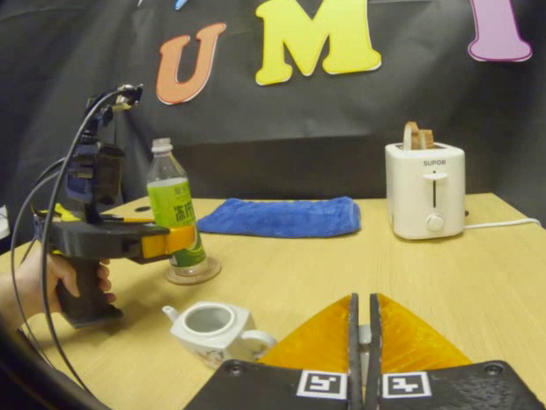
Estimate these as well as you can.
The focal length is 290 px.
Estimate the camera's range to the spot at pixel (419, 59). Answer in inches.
Seen from the camera, the spot at pixel (419, 59) lies at a depth of 19.5 in.
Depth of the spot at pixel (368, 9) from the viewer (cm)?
The z-distance from the camera to the spot at pixel (368, 9) is 52.2 cm.
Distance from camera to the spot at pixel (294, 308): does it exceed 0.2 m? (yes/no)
yes
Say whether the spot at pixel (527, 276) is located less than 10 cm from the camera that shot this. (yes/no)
no
